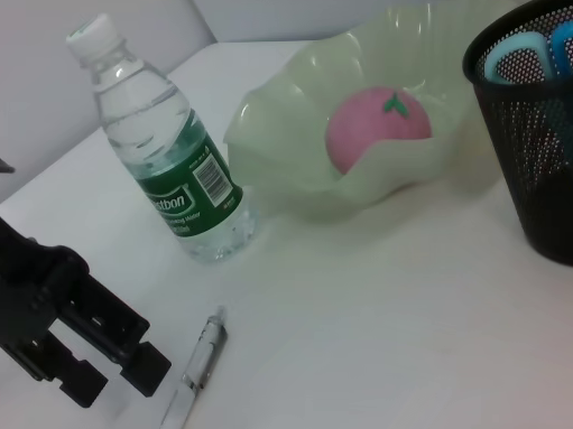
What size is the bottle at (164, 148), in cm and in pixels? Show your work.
Real span ≈ 17.8 cm
Opposite edges: (85, 23), (232, 254)
Apparent span = sqrt((232 - 85)^2 + (254 - 23)^2) = 274 px
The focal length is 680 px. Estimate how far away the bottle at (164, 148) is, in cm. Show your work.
Depth = focal length * real span / apparent span = 680 * 17.8 / 274 = 44.2 cm
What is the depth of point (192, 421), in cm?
36.9
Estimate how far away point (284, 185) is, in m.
0.419
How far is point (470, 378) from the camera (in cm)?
30.5
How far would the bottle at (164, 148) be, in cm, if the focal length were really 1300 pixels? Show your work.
Depth = focal length * real span / apparent span = 1300 * 17.8 / 274 = 84.5 cm
